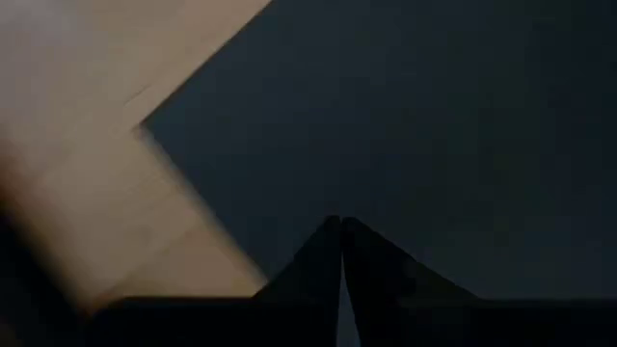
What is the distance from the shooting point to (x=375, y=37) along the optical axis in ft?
0.44

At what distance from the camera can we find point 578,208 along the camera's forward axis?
0.13 meters

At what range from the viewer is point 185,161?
0.15m

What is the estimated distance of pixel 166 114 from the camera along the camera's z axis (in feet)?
0.48

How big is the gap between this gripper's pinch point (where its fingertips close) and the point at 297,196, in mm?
41

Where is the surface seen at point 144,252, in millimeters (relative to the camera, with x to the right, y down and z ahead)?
(-84, 38, 156)

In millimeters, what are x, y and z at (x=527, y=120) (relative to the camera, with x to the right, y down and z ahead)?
(93, -24, 132)

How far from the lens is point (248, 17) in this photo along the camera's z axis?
137 millimetres

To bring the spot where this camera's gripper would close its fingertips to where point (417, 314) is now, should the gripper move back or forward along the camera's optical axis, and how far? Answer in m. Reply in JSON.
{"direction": "back", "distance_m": 0.061}

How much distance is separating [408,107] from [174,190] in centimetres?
11.6

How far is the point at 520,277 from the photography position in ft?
0.46

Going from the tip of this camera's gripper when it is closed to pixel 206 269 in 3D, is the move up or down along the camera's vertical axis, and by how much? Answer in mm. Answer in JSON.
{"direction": "down", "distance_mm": 27}

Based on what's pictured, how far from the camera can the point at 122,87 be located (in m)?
0.14

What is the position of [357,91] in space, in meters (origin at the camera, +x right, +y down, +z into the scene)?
(0.020, -0.038, 0.138)

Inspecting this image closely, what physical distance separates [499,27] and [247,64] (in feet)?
0.36

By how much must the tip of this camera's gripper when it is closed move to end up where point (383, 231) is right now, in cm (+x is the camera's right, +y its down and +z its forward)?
(2.3, 0.6, 3.5)

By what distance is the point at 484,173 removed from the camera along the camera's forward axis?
136 mm

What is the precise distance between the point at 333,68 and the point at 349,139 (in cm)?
3.2

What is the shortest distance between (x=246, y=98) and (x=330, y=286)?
106 mm

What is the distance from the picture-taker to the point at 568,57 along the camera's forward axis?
0.13 metres

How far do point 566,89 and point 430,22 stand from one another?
0.06 m
